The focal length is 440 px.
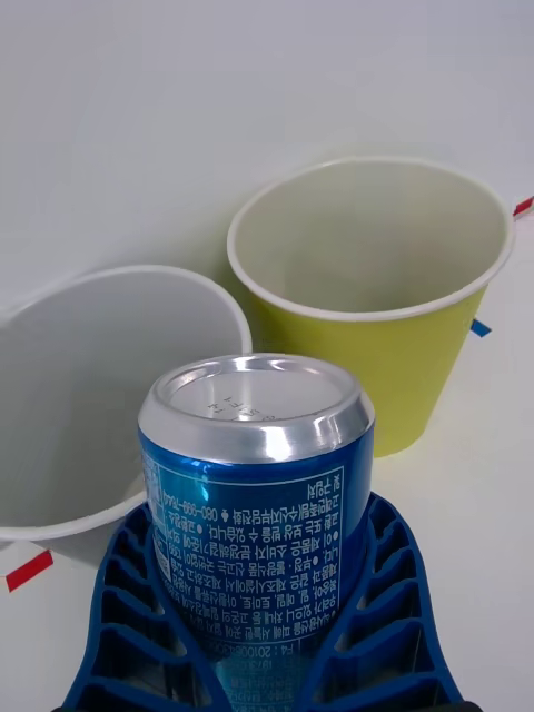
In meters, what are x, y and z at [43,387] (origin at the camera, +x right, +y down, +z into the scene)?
(-0.177, 0.023, 0.348)

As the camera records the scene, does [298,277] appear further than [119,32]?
Yes

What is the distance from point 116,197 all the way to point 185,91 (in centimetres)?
9.0

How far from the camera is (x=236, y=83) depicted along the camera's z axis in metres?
0.324

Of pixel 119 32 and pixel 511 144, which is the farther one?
pixel 511 144

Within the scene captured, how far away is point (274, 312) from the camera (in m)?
0.302

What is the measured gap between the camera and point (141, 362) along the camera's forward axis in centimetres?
38.5

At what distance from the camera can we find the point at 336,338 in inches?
11.41

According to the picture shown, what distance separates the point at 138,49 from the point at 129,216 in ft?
0.358

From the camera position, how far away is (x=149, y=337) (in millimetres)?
371

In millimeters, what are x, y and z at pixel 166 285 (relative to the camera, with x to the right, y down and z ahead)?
(-78, -58, 345)

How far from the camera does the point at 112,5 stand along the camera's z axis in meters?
0.265

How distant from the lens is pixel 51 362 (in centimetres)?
34.8

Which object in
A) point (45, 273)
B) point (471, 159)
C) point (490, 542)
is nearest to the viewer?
point (45, 273)

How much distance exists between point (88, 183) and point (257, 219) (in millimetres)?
134

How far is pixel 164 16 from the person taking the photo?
282mm

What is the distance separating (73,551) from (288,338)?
191 mm

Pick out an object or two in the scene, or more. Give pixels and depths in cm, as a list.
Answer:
- tall tapered yellow-green round bin (384, 317): 26.8 cm
